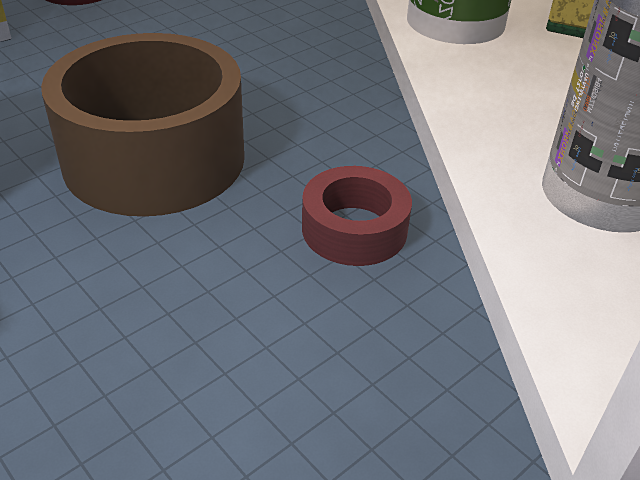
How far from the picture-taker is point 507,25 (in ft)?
1.572

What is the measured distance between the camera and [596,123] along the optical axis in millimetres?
302

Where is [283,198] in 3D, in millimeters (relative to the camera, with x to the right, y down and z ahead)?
(-18, -21, 364)

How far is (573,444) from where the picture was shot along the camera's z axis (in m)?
0.245

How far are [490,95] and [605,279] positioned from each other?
14.7 cm

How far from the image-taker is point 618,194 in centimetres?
31.4

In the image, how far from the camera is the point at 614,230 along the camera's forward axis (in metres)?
0.327

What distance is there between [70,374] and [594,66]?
0.238m

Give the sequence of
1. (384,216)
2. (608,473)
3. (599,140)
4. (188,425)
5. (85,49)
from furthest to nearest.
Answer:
(85,49)
(384,216)
(599,140)
(188,425)
(608,473)

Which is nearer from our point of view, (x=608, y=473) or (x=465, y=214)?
(x=608, y=473)

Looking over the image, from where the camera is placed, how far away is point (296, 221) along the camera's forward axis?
35.2 centimetres

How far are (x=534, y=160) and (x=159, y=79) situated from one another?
0.202m

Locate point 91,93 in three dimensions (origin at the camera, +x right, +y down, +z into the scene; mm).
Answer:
(-119, -76, 381)

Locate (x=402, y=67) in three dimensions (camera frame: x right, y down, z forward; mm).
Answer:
(49, -103, 438)

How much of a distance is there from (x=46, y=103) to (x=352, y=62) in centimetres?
20.6

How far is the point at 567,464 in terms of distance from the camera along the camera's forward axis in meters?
0.240

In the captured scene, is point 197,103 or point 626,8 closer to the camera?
point 626,8

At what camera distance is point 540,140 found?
1.247ft

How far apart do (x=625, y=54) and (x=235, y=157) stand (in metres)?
0.183

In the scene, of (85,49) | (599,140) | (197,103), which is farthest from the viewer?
(197,103)

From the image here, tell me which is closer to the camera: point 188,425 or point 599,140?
point 188,425

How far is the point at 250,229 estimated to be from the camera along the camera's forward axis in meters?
0.346

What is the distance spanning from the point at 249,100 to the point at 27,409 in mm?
228
